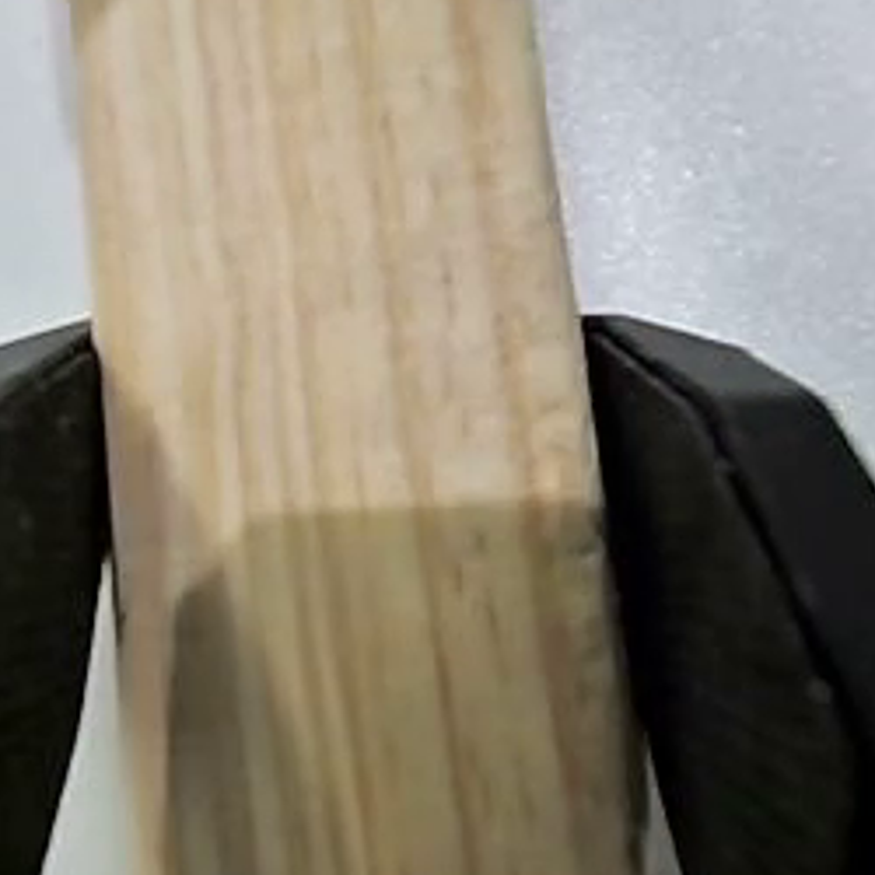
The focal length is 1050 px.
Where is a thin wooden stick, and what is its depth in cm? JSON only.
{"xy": [376, 705], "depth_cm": 8.1}
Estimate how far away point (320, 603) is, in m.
0.083
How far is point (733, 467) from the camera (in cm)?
6.6
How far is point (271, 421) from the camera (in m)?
0.087
